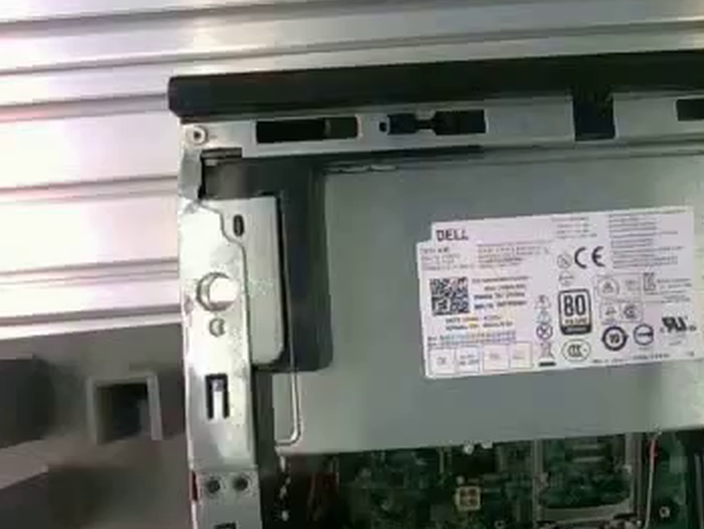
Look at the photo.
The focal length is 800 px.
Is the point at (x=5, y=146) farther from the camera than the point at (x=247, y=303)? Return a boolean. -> true
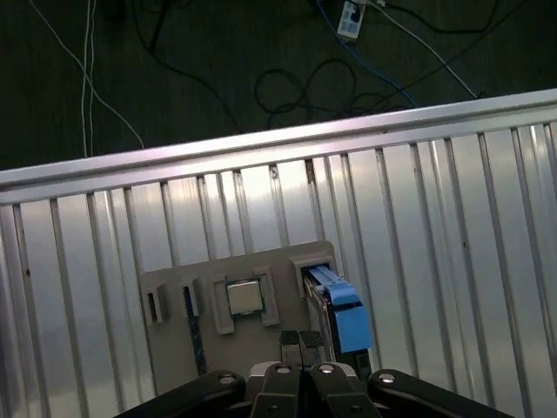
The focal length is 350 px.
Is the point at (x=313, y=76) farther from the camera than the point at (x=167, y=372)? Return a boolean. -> true
